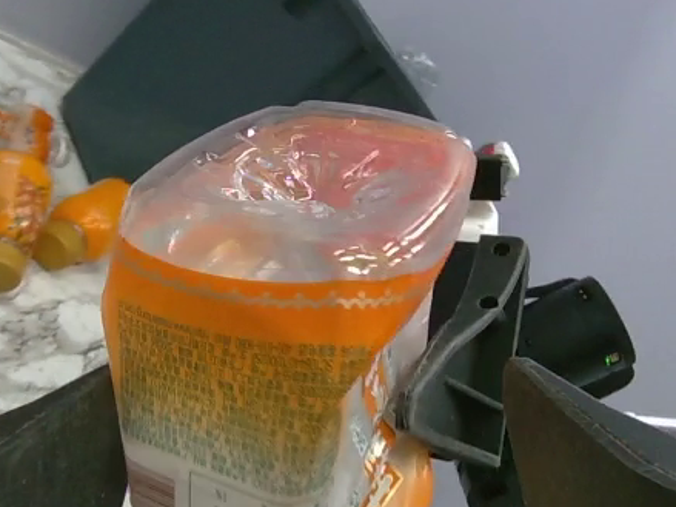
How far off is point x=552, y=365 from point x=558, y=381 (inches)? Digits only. 8.6
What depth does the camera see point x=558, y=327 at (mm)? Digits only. 326
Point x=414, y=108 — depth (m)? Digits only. 0.624
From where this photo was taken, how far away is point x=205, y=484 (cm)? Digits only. 11.7
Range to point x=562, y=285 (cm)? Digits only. 34.7
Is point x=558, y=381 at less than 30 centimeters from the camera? Yep
